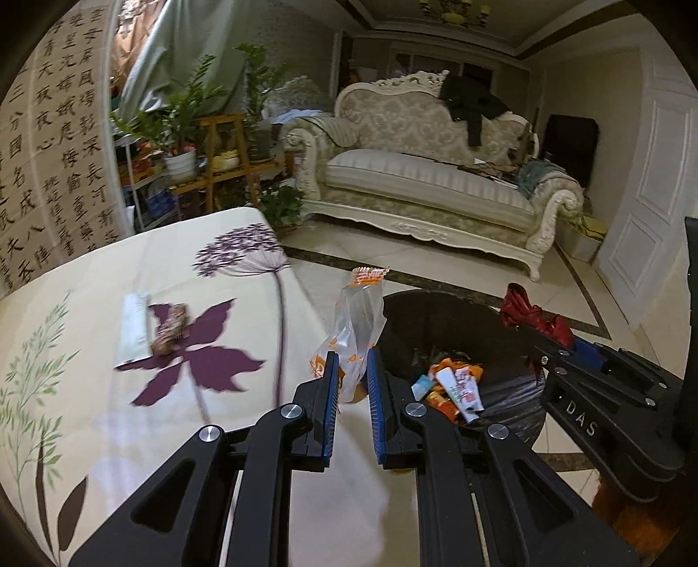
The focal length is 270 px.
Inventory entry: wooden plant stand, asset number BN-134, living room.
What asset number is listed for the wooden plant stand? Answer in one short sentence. The wooden plant stand's asset number is BN-134.
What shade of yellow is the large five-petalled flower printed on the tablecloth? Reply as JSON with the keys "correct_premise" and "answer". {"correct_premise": false, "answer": "The large flower printed on the tablecloth is dark purple, not yellow."}
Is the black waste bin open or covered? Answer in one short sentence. The black waste bin is open.
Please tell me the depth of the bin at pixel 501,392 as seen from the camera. 30.3 centimetres
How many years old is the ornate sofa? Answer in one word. Unknown
